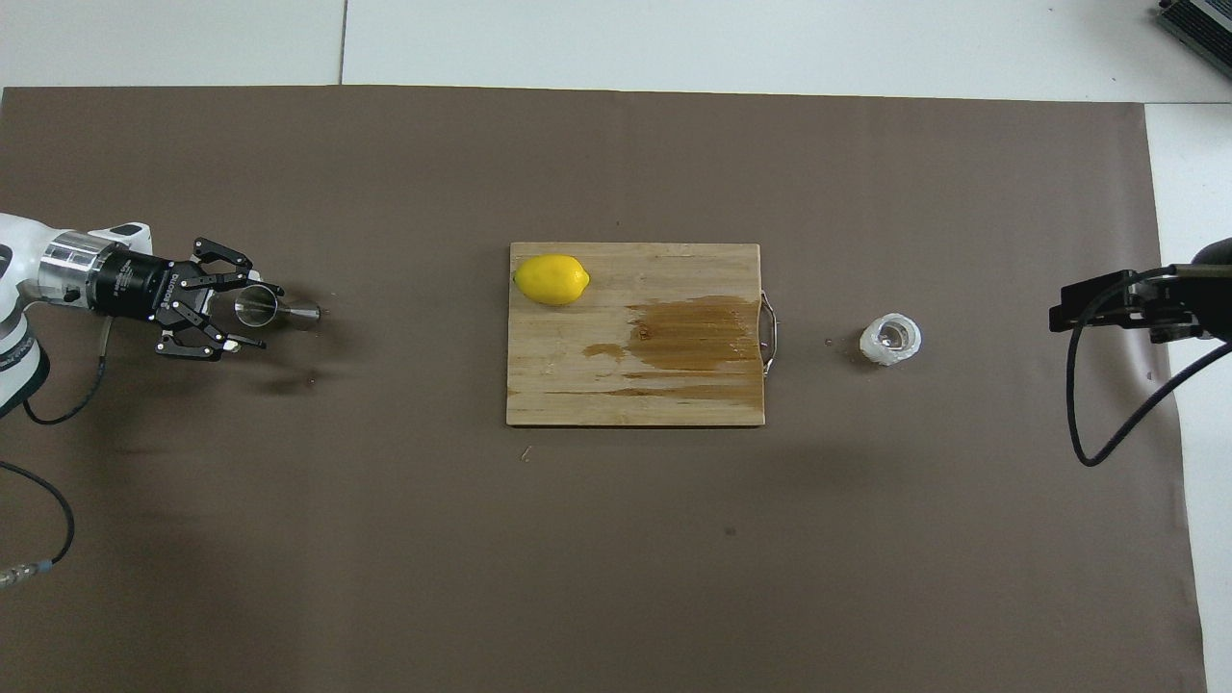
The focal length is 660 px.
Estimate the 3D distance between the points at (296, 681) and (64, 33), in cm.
95.6
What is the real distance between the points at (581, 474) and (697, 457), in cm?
15.2
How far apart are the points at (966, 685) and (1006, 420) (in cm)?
34.0
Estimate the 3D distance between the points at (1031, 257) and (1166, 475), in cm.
32.9
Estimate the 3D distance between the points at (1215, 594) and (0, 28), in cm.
182.7
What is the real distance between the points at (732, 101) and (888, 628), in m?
0.733
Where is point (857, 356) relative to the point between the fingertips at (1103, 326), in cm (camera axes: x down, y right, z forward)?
3.0, -9.6, 31.6
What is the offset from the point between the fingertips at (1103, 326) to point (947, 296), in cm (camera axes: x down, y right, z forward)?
-5.0, 3.1, 32.8
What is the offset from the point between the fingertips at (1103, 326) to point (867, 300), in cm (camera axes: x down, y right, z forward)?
-4.5, -7.9, 32.5
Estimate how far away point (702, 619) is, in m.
0.834
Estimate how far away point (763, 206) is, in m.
0.910
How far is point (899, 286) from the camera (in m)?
0.894
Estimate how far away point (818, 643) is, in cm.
83.0
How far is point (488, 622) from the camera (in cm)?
82.7
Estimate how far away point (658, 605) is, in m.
0.835
